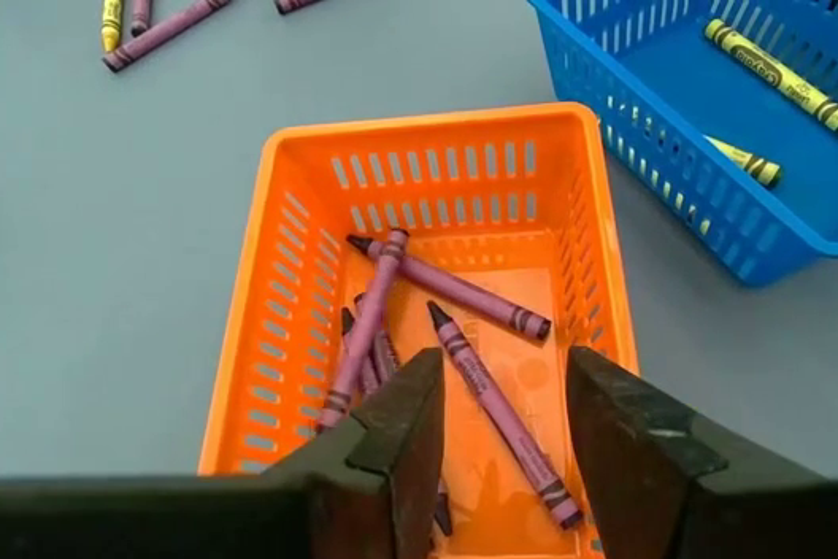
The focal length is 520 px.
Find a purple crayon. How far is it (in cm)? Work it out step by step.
Location: (543, 477)
Edge pixels: (430, 302), (574, 525)
Span in pixels = √((574 − 430)² + (525 − 302)²) = 265 px
Actual span ≈ 9.1 cm
Distance = focal length × actual span / span in pixels = 520 × 9.1 / 265 = 17.9 cm
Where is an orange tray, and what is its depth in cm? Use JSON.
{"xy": [486, 180], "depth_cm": 19.1}
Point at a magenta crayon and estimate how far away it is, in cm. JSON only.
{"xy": [154, 42], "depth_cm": 29.5}
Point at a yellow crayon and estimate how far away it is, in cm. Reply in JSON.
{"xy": [754, 57], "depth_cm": 23.1}
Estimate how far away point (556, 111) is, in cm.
16.7
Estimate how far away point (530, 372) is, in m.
0.190
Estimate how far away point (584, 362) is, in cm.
9.8
